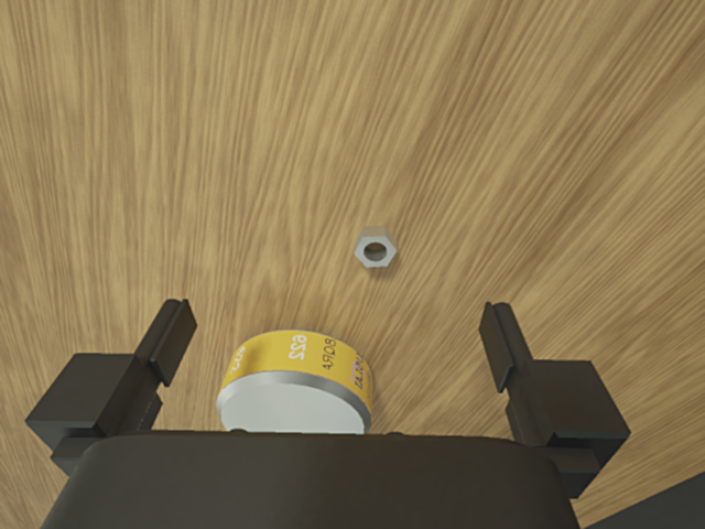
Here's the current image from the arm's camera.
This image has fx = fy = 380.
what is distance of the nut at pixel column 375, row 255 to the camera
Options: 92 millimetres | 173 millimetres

173 millimetres

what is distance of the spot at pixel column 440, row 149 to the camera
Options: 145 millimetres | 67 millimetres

145 millimetres

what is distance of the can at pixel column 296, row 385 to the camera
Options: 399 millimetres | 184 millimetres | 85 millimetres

184 millimetres

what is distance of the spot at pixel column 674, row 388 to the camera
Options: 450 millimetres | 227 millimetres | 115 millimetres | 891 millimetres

227 millimetres

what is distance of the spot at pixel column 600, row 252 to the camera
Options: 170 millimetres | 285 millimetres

170 millimetres

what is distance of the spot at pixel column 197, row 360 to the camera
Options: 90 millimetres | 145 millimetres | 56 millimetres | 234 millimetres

234 millimetres

